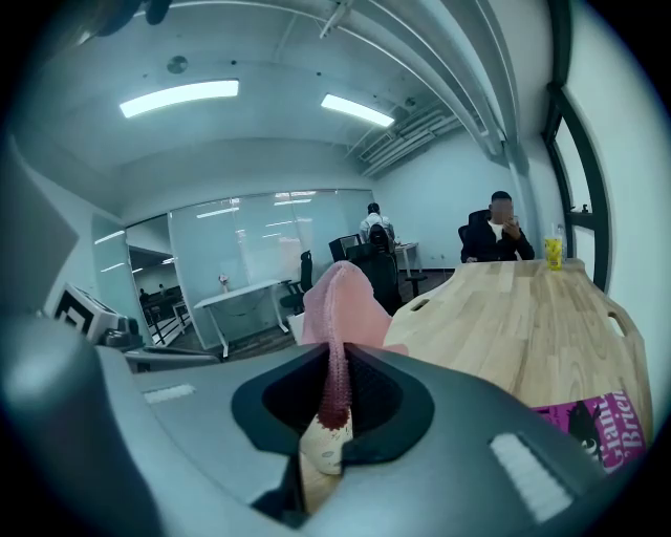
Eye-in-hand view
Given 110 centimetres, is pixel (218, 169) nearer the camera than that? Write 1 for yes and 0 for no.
0

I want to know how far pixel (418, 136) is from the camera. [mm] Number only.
2150

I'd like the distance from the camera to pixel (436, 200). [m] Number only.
2.696

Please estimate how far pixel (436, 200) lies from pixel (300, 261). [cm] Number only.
292.9

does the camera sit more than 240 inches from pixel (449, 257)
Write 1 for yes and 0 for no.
0

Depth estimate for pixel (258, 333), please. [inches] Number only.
91.9

